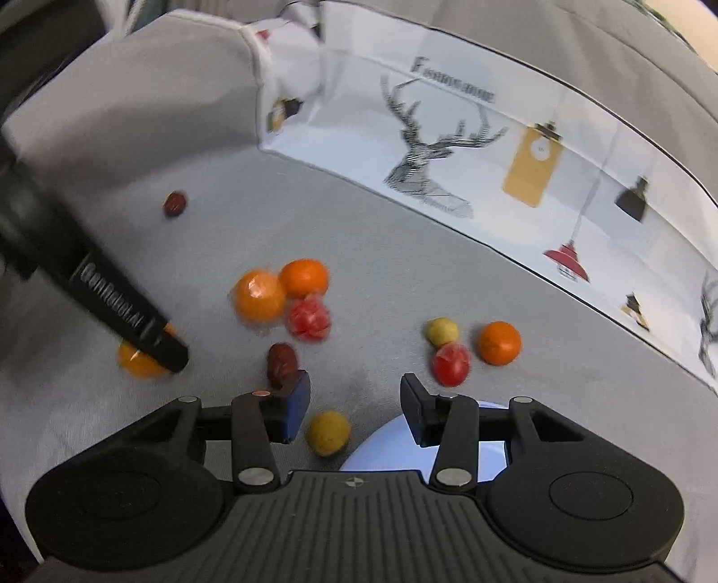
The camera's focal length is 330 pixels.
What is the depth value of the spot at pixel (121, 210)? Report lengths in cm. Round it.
28 cm
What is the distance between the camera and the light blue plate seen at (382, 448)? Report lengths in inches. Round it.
7 in
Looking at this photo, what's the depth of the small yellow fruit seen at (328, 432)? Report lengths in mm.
188 mm
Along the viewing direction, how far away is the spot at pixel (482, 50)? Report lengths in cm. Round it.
36 cm
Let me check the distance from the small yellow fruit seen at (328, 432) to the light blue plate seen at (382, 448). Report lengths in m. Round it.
0.03 m
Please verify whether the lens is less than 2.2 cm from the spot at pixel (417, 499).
no
